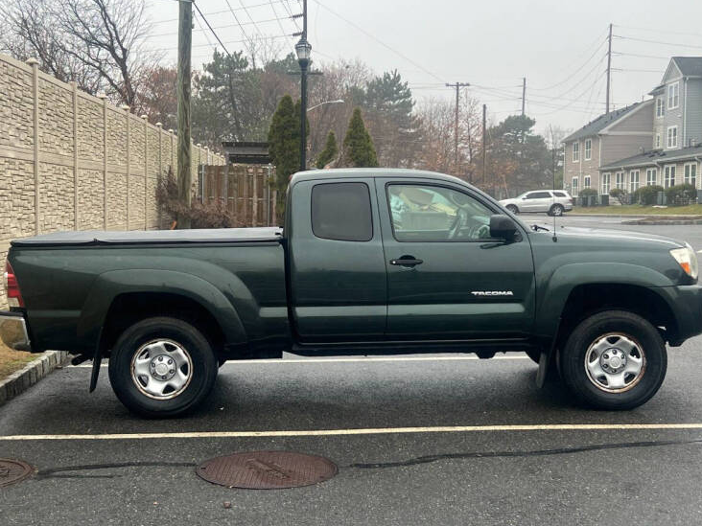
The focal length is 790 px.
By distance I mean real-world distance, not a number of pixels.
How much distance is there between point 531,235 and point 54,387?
4578 mm

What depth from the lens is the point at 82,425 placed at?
243 inches

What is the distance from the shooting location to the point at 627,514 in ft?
14.1

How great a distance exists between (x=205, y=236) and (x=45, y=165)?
767 centimetres

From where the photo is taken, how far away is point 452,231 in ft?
21.2

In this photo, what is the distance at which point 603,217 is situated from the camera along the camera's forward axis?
43.4 metres

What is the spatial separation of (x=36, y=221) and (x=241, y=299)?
7589mm

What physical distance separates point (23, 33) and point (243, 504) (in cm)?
4277

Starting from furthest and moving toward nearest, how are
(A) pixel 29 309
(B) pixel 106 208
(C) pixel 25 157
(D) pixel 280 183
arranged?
(D) pixel 280 183
(B) pixel 106 208
(C) pixel 25 157
(A) pixel 29 309

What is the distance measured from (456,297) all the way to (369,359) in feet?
8.63

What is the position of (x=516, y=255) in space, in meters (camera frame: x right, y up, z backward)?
(1.32, 0.06, -6.35)

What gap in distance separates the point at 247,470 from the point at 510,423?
86.6 inches

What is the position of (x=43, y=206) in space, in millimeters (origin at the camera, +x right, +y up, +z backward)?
(-4967, 914, -12831)

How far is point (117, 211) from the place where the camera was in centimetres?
1807

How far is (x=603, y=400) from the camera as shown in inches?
252

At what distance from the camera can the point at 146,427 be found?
6135 mm

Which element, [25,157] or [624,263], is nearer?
[624,263]

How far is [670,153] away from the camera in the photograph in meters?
52.3

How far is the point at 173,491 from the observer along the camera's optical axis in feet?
15.5

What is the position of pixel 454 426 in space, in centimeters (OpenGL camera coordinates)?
(79, -126, -608)

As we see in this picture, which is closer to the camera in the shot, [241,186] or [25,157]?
[25,157]

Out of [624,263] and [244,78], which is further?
[244,78]

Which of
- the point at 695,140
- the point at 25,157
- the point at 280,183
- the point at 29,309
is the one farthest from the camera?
the point at 695,140
